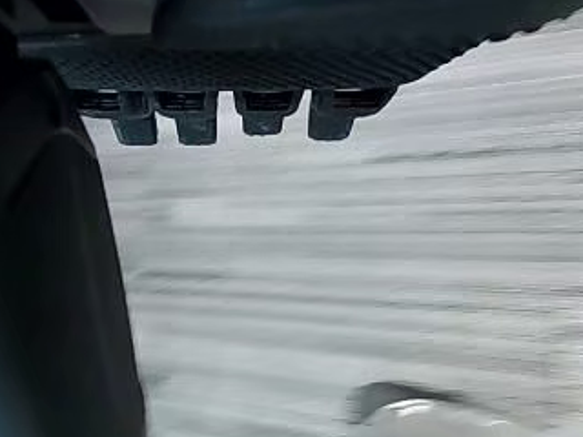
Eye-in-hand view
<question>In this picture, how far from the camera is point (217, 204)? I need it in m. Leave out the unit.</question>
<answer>0.646</answer>
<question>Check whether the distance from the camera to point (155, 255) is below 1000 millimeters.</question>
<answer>yes</answer>
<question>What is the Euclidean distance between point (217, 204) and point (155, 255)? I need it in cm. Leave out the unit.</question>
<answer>10.2</answer>
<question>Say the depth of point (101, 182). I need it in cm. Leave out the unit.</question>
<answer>6.4</answer>
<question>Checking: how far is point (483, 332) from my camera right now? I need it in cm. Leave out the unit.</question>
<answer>51.5</answer>
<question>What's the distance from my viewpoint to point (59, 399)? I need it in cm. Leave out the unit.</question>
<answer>5.3</answer>
